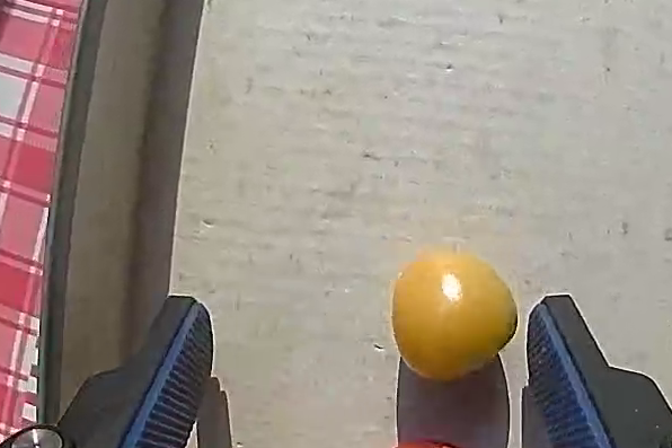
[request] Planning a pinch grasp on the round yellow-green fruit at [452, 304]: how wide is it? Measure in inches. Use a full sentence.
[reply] From the image, the width of the round yellow-green fruit at [452, 304] is estimated at 0.8 inches.
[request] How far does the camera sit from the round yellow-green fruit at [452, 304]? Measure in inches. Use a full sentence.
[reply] The estimated depth of the round yellow-green fruit at [452, 304] from the camera is 4.4 inches.
